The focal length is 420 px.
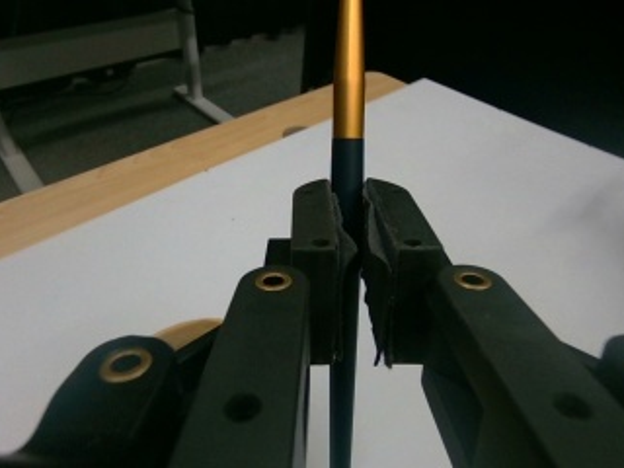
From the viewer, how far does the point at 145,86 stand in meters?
2.04

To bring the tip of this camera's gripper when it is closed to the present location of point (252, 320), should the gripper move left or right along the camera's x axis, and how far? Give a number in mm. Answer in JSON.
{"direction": "left", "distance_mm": 20}

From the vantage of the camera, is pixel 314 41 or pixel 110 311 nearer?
pixel 110 311

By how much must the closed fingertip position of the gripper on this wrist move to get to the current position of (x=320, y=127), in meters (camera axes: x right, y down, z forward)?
(-0.001, -0.131, 0.404)

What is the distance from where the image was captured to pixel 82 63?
1564 mm

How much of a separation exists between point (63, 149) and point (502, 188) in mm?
1636

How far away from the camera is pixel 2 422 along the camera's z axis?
0.24 metres

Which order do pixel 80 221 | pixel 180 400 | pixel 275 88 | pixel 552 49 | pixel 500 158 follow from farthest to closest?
pixel 275 88
pixel 552 49
pixel 500 158
pixel 80 221
pixel 180 400

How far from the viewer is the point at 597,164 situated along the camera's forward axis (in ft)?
1.65

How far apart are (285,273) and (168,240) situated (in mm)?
302

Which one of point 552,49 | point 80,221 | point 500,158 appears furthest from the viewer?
point 552,49

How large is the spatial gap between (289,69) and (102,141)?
109.7cm

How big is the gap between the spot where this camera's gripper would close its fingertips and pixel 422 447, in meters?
0.19

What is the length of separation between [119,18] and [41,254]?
162.5 centimetres

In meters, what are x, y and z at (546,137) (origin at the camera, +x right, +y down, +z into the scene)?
(0.305, -0.125, 0.543)

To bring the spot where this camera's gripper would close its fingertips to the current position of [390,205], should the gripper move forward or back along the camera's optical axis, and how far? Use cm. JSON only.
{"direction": "back", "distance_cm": 2.2}

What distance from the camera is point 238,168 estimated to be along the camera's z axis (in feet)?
1.44

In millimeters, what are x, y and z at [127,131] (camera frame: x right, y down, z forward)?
(-749, -416, 1725)

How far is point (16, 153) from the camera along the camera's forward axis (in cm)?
150.5

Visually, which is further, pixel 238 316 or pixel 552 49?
pixel 552 49

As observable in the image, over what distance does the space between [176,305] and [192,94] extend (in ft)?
5.85

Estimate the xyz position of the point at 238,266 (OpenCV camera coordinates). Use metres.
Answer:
(-0.058, 0.026, 0.338)

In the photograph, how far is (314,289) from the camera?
76mm

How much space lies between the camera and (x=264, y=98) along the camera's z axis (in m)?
2.02

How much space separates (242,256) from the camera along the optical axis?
0.35 metres

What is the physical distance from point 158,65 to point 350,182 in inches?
97.08
